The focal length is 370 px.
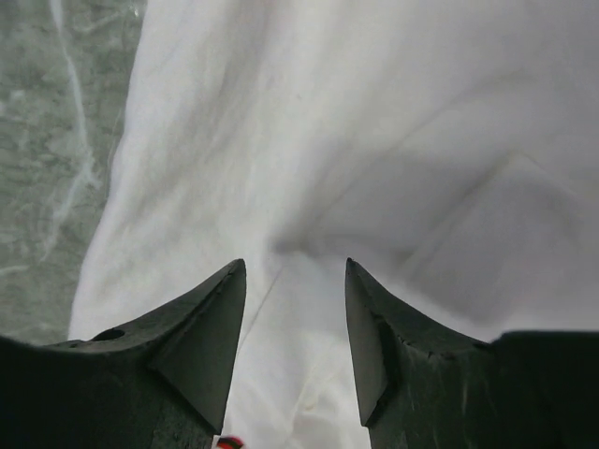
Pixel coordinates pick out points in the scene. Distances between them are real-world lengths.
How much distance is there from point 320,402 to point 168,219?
0.444 feet

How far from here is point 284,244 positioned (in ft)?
0.578

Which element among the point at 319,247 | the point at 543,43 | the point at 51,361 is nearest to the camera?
the point at 51,361

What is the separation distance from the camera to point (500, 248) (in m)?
0.155

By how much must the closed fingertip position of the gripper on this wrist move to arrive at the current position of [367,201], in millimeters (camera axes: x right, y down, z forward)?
(31, -28, 9)

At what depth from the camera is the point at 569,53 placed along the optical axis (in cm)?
12.1

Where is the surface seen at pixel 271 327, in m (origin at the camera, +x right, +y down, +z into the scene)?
(-0.019, 0.056, 0.196)

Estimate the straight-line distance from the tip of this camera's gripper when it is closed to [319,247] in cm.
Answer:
2.7

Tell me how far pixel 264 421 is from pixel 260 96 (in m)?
0.187

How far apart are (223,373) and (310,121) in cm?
9.9

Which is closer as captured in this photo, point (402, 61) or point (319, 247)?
point (402, 61)

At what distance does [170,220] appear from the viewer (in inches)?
6.90

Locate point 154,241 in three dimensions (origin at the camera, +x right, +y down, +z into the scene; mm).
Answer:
(-74, 9, 179)

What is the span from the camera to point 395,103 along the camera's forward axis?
13.9cm

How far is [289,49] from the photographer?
0.456 ft

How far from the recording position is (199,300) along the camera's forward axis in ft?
0.324

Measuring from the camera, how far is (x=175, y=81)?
15.2 centimetres

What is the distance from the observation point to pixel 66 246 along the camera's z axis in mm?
208

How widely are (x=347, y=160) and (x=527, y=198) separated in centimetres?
7.3

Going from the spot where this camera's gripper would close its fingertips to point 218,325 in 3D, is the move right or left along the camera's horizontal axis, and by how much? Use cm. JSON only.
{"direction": "left", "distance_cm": 2.0}

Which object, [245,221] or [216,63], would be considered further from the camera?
[245,221]

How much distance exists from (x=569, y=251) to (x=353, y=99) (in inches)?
4.24

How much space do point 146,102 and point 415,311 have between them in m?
0.139

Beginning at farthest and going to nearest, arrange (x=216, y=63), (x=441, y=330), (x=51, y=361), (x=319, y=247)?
1. (x=319, y=247)
2. (x=216, y=63)
3. (x=441, y=330)
4. (x=51, y=361)

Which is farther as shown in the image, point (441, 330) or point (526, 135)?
point (526, 135)

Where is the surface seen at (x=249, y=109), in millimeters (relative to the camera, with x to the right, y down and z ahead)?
(-24, -47, 152)

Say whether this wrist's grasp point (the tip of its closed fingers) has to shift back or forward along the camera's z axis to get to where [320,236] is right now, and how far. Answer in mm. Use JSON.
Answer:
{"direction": "forward", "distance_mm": 21}
